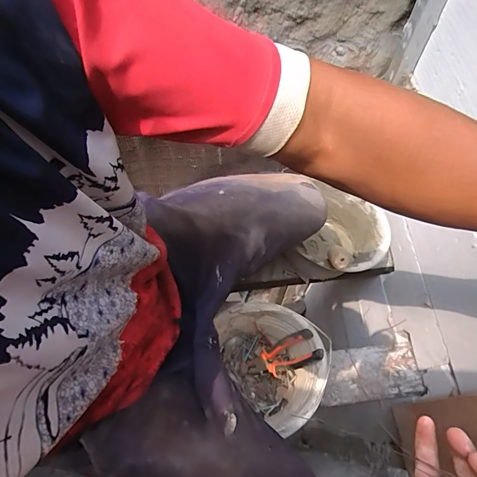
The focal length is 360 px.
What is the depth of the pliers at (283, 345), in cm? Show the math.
Opposite edges: (267, 371), (322, 349)
Real span across the view ~ 11.8 cm
Apparent span = sqrt((322 - 267)**2 + (371 - 349)**2) = 59 px
Distance = focal length * real span / apparent span = 360 * 11.8 / 59 = 72.0 cm
